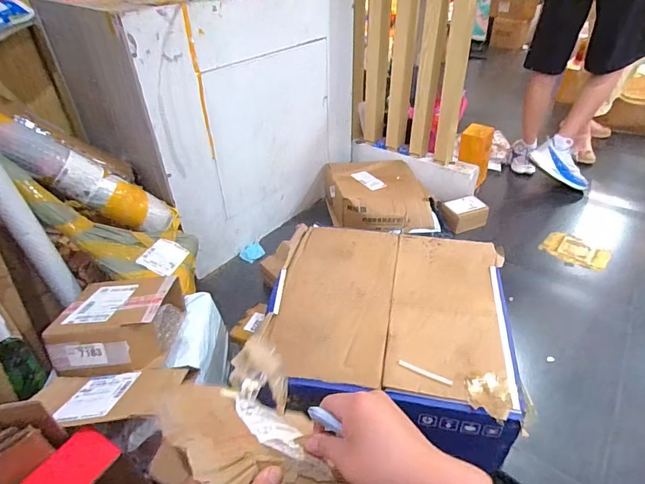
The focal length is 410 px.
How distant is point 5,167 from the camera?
81.1cm

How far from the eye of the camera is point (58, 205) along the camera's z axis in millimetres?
910

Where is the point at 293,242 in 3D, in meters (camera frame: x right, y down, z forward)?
(-0.078, 0.000, 1.129)

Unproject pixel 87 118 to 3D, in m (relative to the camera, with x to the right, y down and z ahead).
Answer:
(-0.795, -0.418, 1.416)

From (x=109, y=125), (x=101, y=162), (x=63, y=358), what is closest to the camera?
(x=63, y=358)

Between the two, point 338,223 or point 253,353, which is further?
point 338,223

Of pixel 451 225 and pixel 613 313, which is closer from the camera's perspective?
pixel 613 313

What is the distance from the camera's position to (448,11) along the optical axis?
55.02 inches

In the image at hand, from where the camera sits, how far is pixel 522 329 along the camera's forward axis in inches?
47.66

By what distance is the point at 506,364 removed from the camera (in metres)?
0.76

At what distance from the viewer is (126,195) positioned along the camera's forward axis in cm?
108.0

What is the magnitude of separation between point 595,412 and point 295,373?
783 millimetres

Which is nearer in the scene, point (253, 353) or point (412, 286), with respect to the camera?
point (253, 353)

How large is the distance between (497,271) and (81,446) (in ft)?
2.95

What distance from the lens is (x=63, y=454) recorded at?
1.977ft

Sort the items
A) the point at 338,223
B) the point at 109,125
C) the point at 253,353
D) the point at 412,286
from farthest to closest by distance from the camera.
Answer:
1. the point at 338,223
2. the point at 109,125
3. the point at 412,286
4. the point at 253,353

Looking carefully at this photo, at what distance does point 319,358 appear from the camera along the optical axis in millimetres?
792

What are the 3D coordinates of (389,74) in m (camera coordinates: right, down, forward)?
(0.285, -0.710, 1.728)

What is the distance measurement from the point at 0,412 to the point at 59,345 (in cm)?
17.8

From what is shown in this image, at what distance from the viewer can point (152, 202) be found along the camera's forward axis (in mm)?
1137

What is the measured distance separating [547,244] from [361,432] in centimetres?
148.3

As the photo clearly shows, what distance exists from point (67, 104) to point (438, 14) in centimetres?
143.2

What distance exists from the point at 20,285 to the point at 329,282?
74.2cm
